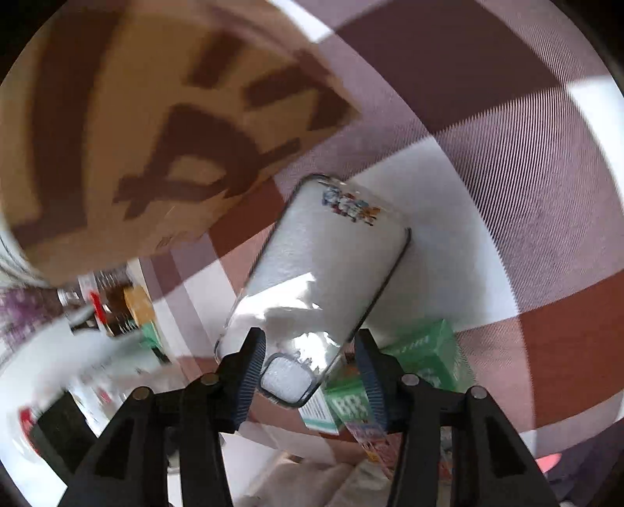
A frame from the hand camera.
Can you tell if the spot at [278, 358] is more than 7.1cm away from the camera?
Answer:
yes
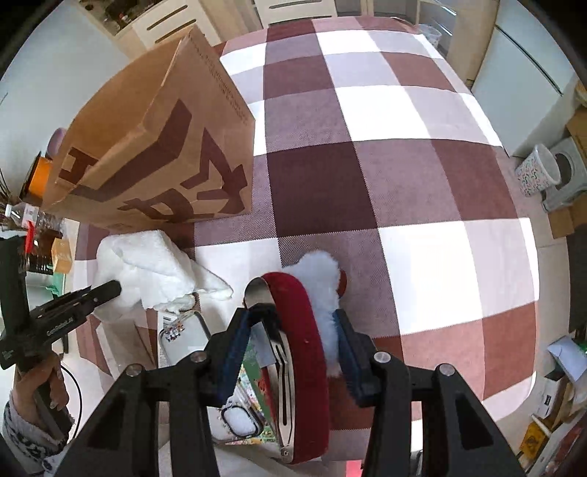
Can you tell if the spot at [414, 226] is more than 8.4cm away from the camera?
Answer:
yes
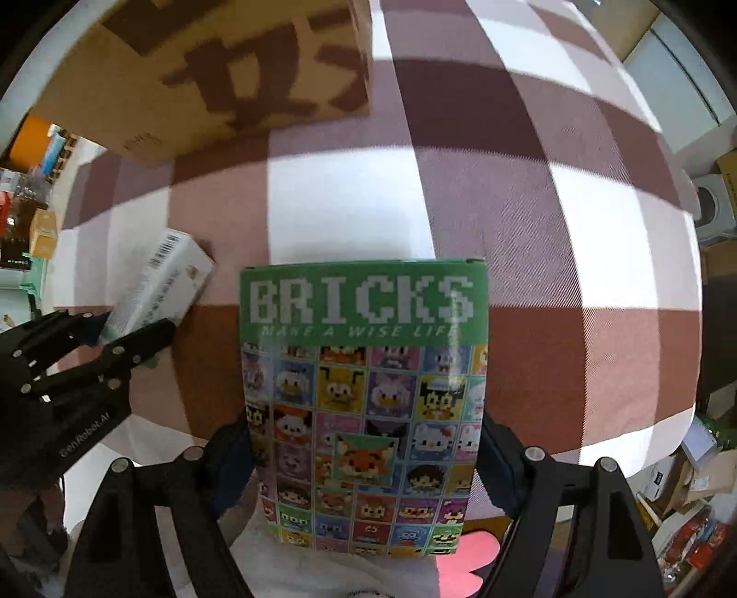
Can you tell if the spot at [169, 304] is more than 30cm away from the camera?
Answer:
no
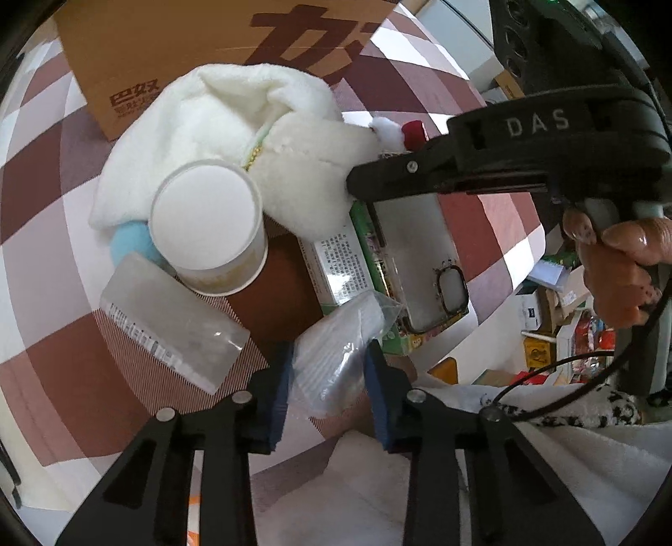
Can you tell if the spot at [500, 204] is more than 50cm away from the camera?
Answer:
no
